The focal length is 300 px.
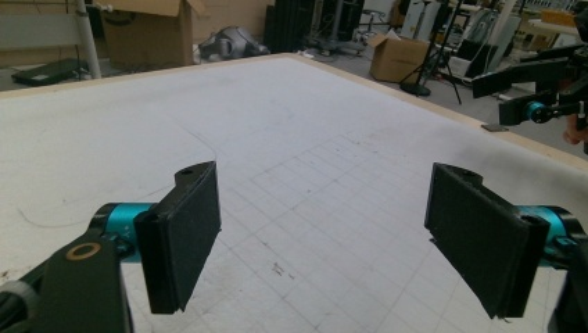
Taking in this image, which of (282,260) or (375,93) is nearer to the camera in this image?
(282,260)

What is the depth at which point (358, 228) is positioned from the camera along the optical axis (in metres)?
0.23

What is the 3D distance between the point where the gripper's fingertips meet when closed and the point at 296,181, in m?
0.15

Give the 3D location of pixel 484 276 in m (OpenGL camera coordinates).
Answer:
(0.048, -0.028, -0.075)

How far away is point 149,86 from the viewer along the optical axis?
0.39m

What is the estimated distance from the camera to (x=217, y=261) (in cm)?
18.4

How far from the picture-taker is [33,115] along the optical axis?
0.963ft

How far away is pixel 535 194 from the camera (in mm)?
304

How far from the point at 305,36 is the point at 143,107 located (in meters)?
3.23

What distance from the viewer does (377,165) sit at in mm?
306

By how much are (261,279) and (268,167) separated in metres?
0.12

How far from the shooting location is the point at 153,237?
0.221 feet

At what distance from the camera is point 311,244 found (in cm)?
20.6

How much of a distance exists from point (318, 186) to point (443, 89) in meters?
2.88

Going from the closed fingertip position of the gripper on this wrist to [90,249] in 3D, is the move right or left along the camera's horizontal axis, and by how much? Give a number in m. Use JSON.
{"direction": "left", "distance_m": 0.051}

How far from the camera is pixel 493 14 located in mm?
2896

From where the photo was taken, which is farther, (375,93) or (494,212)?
(375,93)

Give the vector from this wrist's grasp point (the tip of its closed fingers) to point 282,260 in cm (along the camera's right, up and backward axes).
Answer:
(-1.7, -5.2, -7.9)

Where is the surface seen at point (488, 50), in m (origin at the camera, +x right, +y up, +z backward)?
(1.889, 1.126, -2.900)

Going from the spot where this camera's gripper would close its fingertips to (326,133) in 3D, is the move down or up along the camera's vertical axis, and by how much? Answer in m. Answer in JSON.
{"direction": "up", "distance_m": 0.045}

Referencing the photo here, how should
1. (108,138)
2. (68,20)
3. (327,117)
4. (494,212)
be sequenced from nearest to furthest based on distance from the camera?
(494,212)
(108,138)
(327,117)
(68,20)

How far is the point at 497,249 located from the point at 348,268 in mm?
132

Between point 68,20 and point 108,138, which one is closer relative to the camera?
point 108,138

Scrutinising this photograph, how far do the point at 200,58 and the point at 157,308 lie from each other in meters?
2.59

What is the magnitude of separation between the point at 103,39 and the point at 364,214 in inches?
96.04

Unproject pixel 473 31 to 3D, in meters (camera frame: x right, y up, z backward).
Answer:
(1.788, 1.350, -2.978)

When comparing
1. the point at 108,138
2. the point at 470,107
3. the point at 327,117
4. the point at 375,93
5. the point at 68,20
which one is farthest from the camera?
the point at 470,107
